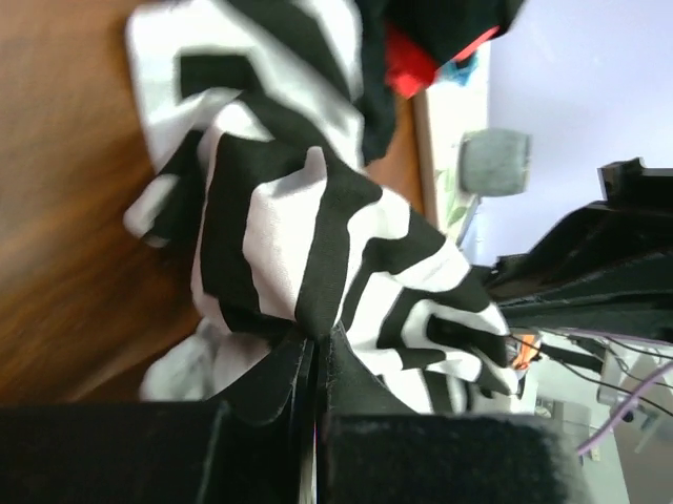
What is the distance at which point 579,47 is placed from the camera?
22.91 inches

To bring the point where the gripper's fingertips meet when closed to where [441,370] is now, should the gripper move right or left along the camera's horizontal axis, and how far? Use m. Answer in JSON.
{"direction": "right", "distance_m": 0.051}

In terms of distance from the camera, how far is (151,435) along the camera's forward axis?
3.2 centimetres

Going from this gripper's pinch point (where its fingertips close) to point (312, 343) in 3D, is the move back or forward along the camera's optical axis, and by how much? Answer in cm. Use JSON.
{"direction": "back", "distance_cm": 3.8}

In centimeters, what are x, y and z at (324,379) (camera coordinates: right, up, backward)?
(-0.4, -2.6, -8.6)

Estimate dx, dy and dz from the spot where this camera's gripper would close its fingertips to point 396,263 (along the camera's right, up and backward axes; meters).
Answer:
(0.028, 0.022, -0.005)

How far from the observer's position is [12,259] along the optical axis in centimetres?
11.2

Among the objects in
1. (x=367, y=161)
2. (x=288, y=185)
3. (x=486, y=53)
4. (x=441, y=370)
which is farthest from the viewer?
(x=486, y=53)

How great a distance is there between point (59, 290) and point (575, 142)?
71.9 centimetres

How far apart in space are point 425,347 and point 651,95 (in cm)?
62.2

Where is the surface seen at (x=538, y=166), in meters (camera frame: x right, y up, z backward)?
(0.330, 0.150, -0.687)

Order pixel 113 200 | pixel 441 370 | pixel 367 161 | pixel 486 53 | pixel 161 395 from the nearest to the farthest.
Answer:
pixel 113 200 < pixel 161 395 < pixel 441 370 < pixel 367 161 < pixel 486 53

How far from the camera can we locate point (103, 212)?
0.13m

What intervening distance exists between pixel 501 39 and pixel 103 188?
655 mm

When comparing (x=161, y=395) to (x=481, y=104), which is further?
(x=481, y=104)

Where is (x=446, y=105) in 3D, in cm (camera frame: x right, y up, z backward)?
(12.0, 17.5, -47.5)

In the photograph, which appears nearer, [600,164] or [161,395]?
[161,395]

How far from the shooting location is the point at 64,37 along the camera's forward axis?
0.12 metres

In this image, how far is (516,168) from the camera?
53.7cm

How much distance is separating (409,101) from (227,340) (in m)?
0.30

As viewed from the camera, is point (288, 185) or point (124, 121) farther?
point (124, 121)

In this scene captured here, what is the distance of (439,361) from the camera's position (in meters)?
0.17

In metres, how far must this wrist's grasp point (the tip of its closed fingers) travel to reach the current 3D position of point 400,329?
0.04

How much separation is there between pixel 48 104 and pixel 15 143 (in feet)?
0.05

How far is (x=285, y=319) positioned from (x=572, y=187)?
2.296 ft

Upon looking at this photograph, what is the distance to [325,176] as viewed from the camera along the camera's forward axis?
116 millimetres

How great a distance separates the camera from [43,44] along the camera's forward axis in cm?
11.4
